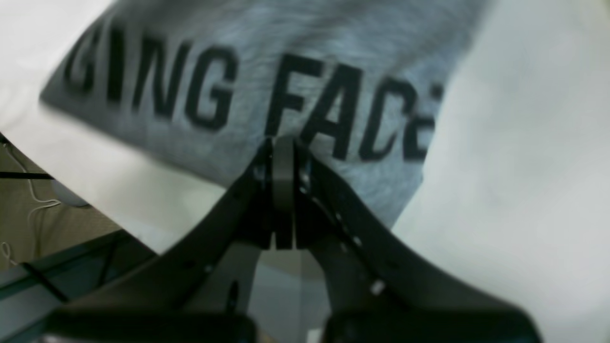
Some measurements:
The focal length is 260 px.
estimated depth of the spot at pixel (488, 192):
5.8 inches.
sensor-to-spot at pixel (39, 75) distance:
6.2 inches.
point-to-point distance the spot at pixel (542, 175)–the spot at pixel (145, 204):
9.1 inches.
